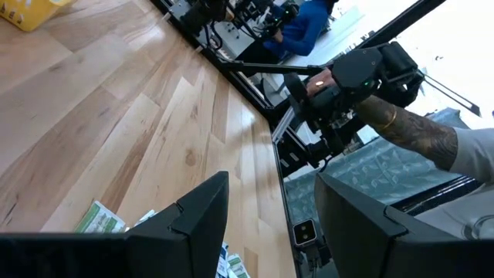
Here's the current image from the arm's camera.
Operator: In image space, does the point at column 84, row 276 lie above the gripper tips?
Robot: No.
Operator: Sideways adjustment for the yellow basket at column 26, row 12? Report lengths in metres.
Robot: 0.239m left.
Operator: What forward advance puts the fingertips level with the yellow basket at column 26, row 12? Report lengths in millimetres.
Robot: Roughly 187mm.
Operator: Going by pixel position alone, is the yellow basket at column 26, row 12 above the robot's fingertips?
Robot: Yes.
